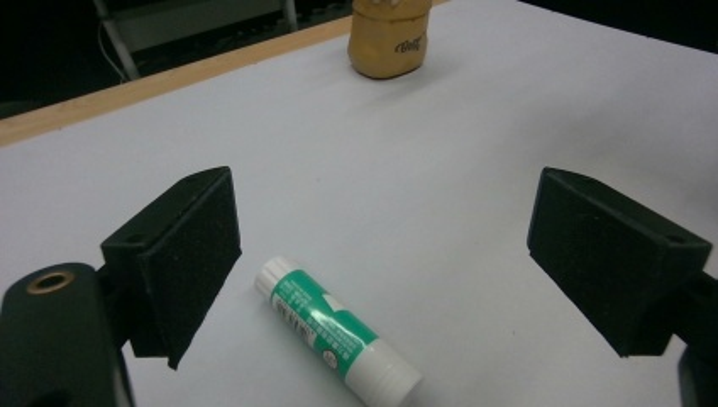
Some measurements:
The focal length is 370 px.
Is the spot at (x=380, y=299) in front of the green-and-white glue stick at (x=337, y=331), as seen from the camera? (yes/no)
no
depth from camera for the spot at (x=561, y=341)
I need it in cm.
approximately 18.8 cm
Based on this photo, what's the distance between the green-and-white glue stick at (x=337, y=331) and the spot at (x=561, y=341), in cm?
approximately 11.6 cm
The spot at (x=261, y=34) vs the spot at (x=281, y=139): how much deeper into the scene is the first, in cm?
approximately 171.7 cm
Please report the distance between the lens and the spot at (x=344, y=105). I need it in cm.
approximately 35.1 cm
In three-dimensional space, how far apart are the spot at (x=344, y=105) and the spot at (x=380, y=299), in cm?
approximately 20.7 cm
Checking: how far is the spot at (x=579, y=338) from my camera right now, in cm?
approximately 18.8 cm
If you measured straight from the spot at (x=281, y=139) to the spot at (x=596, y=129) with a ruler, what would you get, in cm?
approximately 27.1 cm
